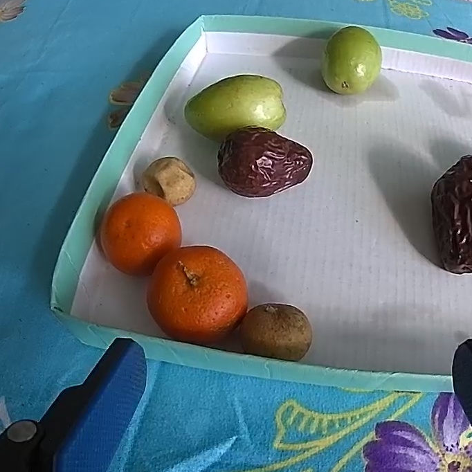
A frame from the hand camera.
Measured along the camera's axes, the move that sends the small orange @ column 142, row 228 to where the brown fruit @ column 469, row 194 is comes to 0.143m to the right, 0.016m up and 0.016m forward.
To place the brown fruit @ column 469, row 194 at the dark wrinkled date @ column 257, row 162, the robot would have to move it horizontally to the left in the image.
